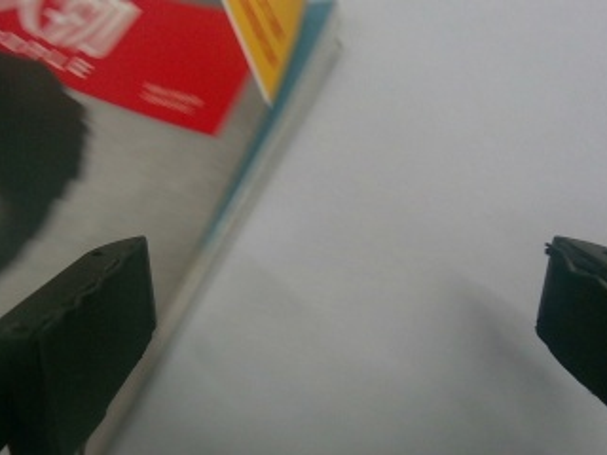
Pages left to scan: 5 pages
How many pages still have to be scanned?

5 pages

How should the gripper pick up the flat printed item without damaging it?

Grip it gently by its edge.

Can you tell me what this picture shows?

Two dark gripper fingers reach over a pale surface, with a blurry book or magazine lying on the left.

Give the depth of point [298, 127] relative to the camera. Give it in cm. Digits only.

14.0

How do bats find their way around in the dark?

Many bats make high-pitched calls and listen for the echoes.

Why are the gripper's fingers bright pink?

They aren't pink; they're dark, almost black.

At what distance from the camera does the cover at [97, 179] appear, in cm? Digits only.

12.9

